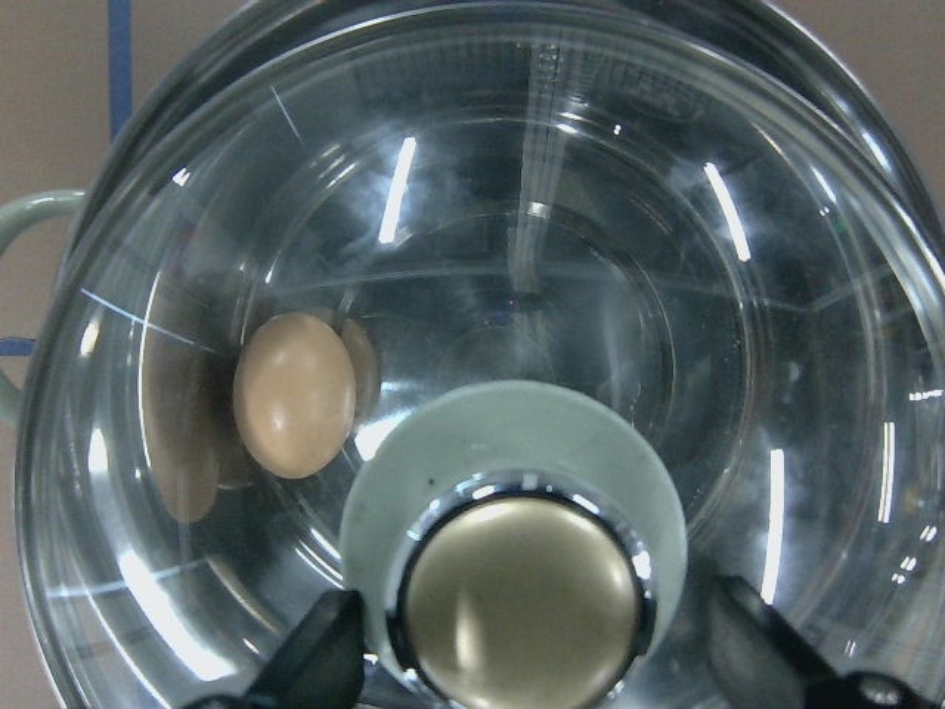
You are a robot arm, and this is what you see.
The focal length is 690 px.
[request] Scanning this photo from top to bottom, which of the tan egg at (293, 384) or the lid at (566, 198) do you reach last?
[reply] the tan egg
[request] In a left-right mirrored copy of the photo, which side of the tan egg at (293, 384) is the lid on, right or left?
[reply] left
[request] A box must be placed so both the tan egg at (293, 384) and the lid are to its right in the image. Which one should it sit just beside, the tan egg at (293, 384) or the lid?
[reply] the tan egg
